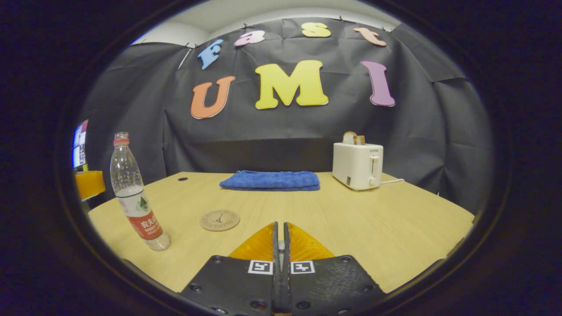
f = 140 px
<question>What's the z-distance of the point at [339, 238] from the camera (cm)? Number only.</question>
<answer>21.4</answer>
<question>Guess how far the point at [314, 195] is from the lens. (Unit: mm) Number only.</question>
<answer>428</answer>
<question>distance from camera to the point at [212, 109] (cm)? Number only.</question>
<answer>76.4</answer>
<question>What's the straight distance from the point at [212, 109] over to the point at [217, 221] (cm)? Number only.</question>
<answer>79.3</answer>
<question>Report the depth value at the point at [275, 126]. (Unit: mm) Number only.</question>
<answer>701</answer>
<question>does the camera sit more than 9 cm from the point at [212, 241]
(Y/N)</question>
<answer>Y</answer>
